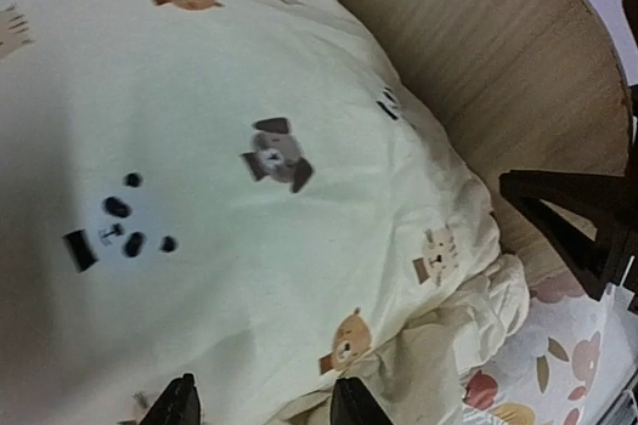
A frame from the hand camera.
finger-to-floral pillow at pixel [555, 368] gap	31.9 centimetres.
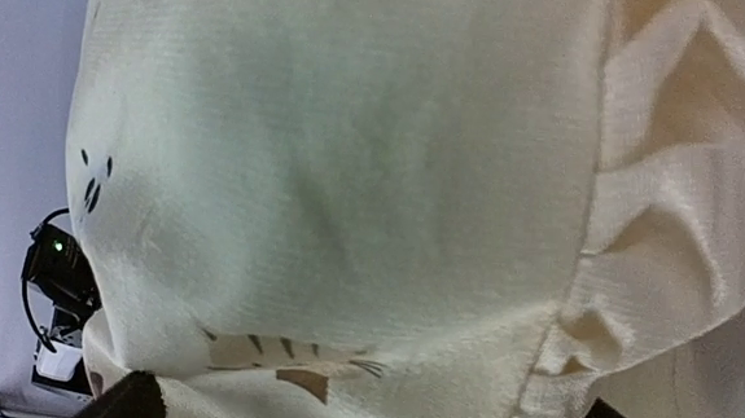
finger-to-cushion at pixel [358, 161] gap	5.7 centimetres.
